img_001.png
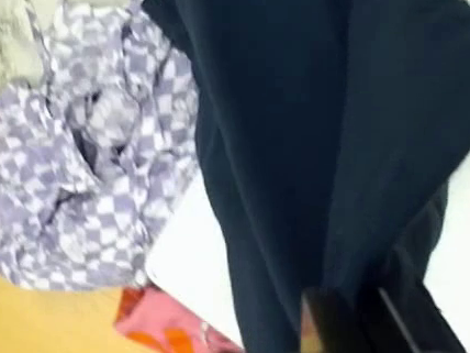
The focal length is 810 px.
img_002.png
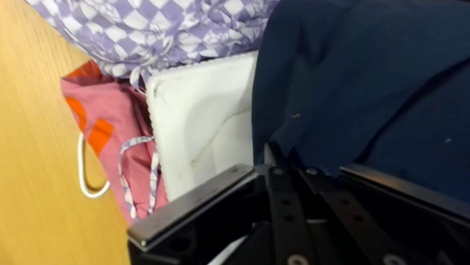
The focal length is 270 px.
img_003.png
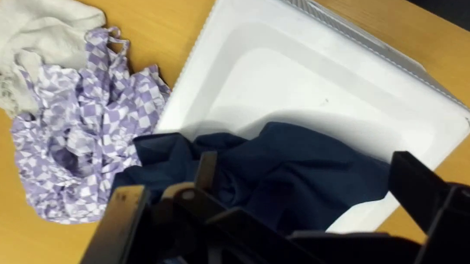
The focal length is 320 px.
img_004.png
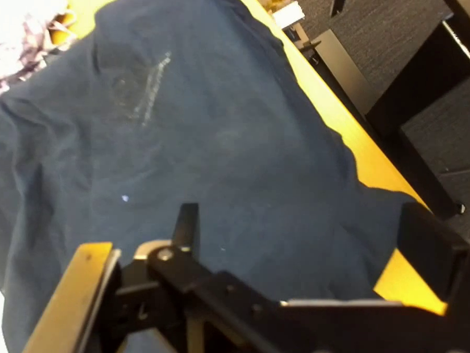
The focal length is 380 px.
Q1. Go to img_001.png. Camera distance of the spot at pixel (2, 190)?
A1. It's about 726 mm away.

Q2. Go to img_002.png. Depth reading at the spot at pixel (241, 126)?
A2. 218 mm from the camera.

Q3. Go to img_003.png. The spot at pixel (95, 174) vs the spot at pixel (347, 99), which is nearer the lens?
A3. That's the spot at pixel (347, 99).

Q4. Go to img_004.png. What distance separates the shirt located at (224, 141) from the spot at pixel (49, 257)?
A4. I'd say 165 mm.

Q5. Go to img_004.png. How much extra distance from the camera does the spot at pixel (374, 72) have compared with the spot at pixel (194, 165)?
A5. The spot at pixel (374, 72) sits 881 mm further back.

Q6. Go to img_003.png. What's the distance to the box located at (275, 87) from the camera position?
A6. About 307 mm.

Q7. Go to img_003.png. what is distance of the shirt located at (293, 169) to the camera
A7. Close to 291 mm.

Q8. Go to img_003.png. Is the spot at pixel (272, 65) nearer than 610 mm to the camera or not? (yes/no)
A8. yes

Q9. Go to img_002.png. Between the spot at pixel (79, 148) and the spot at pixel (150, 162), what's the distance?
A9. Around 116 mm.

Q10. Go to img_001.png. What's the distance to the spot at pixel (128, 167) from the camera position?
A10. Roughly 678 mm from the viewpoint.

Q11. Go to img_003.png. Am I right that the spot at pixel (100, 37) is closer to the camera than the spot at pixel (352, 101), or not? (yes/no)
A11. no

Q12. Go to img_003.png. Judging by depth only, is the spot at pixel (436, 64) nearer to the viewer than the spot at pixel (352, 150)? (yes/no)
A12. no

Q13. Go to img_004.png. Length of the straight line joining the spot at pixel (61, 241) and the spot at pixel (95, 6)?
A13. roughly 323 mm

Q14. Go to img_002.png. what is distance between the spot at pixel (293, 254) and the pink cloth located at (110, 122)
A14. Around 258 mm, point to point.

